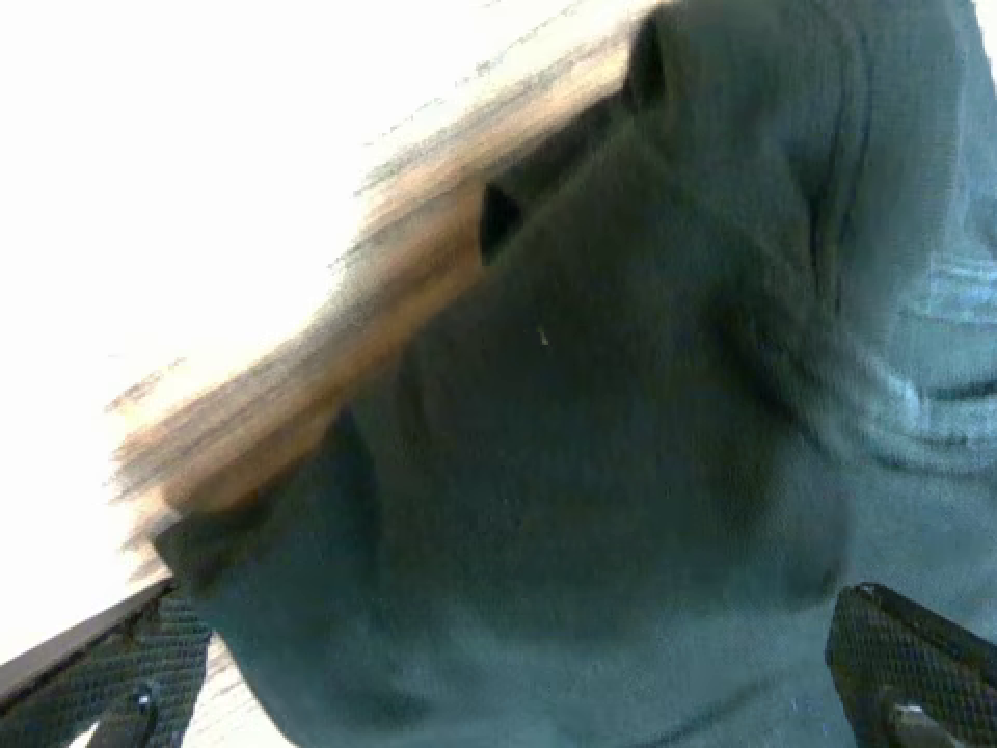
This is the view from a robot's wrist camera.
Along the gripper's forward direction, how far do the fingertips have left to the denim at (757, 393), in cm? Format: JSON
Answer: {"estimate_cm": 1.5}
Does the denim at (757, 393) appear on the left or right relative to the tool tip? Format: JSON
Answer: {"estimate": "right"}
